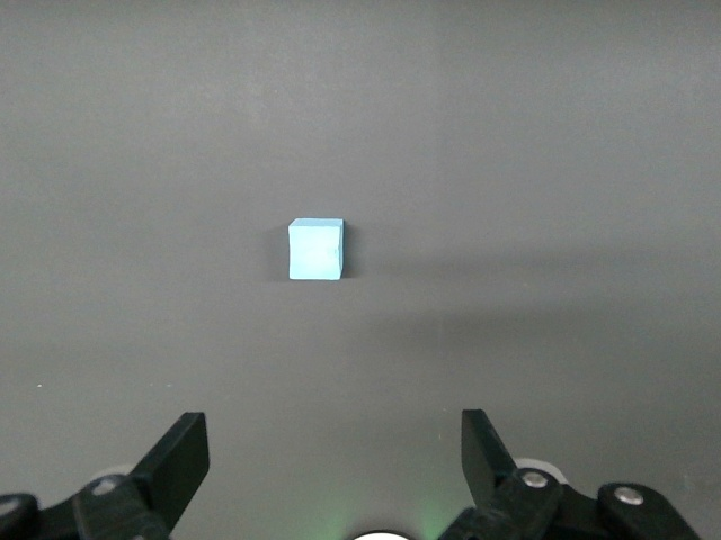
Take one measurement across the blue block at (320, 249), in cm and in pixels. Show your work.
Actual size ≈ 5.9 cm
Edge pixels: (290, 249), (341, 249)
Size in the image = 341 - 290 = 51 px
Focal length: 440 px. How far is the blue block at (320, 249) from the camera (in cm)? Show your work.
Depth = focal length · actual size / size in the image = 440 · 5.9 / 51 = 50.9 cm
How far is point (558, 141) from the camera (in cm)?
51.3
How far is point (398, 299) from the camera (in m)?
0.569
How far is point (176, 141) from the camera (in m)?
0.525
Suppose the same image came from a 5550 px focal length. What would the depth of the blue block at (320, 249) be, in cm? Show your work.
Depth = focal length · actual size / size in the image = 5550 · 5.9 / 51 = 642.1 cm
